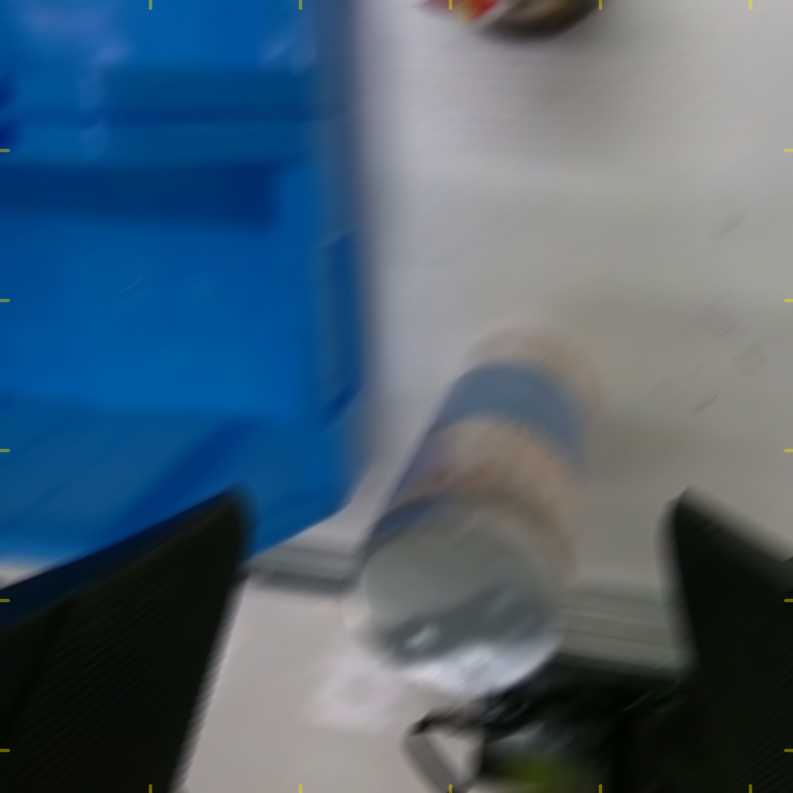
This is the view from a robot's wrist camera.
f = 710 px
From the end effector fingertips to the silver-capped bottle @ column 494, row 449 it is 2 in.
